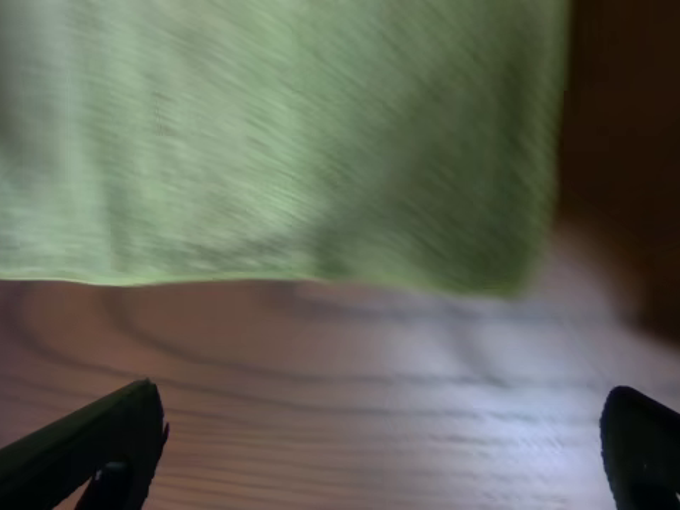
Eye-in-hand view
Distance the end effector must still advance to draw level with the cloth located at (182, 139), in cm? 9.2 cm
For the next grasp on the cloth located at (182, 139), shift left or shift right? left
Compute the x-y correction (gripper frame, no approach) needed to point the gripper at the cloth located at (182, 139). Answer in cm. left: 7.0 cm, up: 4.0 cm
